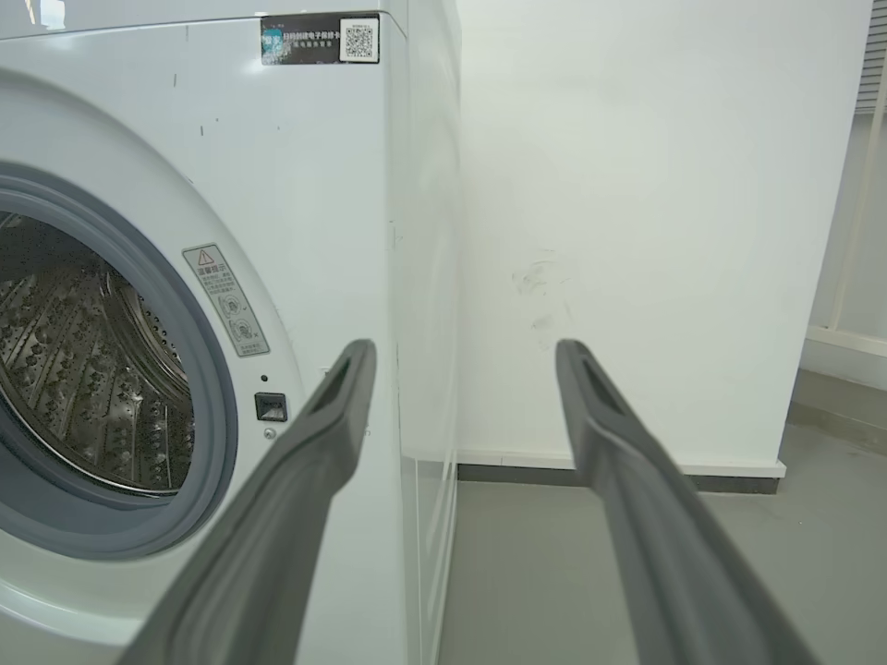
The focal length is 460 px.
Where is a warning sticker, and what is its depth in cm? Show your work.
Location: (205, 259)
Opposite edges: (199, 248), (257, 354)
Apparent size = sqrt((257 - 199)**2 + (354 - 248)**2) = 121 px
Actual size ~ 8.1 cm
Depth = focal length * actual size / apparent size = 460 * 8.1 / 121 = 30.8 cm
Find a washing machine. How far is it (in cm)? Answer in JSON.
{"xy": [164, 167], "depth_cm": 28.0}
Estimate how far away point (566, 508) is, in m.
0.952
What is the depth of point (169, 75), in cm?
25.4
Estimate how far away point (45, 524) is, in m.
0.403
